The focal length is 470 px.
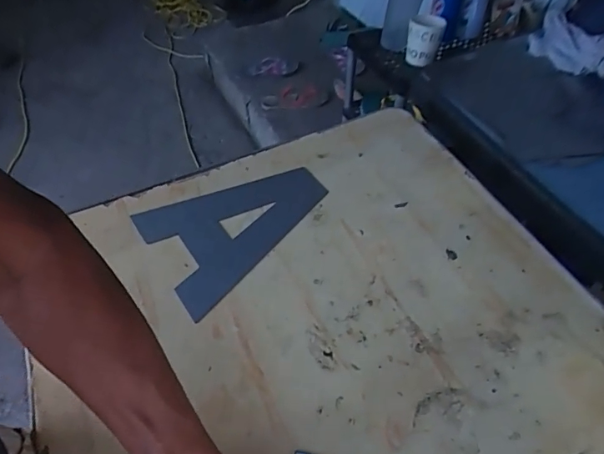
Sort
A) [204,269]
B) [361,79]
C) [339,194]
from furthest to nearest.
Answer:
[361,79], [339,194], [204,269]

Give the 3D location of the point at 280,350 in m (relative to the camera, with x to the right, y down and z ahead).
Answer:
(-0.024, 0.139, 0.528)

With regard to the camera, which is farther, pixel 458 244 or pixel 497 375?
pixel 458 244

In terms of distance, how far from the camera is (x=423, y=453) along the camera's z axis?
1.478 ft

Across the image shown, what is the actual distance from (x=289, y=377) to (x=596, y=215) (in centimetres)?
48.2

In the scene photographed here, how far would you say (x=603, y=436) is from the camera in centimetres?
44.2

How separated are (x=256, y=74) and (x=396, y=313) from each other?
1.573 m

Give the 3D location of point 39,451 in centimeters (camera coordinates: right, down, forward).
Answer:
(-26.1, 22.4, 46.8)

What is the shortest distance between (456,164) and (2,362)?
1315 mm

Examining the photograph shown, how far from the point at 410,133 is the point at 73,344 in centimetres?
58.0

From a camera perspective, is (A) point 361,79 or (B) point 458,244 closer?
(B) point 458,244

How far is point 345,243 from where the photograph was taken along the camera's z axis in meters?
0.619

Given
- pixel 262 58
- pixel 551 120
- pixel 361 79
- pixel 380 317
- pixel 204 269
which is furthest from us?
pixel 262 58

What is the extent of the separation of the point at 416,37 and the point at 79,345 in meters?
0.887

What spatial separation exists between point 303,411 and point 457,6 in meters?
0.925

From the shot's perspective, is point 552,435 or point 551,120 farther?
point 551,120

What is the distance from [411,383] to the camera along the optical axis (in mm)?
495

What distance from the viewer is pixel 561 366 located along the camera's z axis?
19.21 inches

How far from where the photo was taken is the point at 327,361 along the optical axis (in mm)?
518

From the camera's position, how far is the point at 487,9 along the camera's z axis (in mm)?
1066

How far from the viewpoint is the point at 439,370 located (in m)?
0.501

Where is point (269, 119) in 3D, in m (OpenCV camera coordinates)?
(-0.121, -0.393, 1.721)

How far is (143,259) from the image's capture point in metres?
0.624
